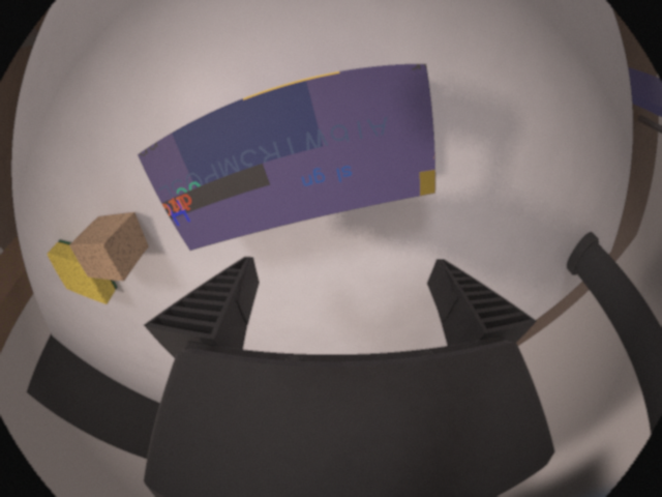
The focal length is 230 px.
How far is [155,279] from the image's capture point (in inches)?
8.40

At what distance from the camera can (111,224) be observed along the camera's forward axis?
5.60 inches

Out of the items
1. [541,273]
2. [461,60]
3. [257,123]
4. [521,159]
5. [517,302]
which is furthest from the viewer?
[517,302]

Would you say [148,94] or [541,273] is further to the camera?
[541,273]

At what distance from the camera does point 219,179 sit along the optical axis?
10.0 cm

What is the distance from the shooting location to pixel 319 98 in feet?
0.268

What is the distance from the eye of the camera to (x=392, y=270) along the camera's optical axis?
0.225 meters

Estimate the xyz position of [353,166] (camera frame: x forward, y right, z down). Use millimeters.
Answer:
(102, 10, -38)

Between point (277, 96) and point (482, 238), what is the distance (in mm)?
230

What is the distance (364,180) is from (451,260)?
0.553 ft

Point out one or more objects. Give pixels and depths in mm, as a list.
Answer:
- box (298, 153): 96 mm
- sponge (78, 275): 160 mm

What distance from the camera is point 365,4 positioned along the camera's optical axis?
0.085 meters

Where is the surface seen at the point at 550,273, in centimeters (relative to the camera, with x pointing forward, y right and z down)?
(26.9, 38.3, 4.4)

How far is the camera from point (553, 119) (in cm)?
12.3

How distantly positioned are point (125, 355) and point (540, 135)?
84.4 cm

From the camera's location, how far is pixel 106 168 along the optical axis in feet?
0.422

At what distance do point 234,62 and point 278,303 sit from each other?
22.9 cm

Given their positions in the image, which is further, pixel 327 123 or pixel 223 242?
pixel 223 242
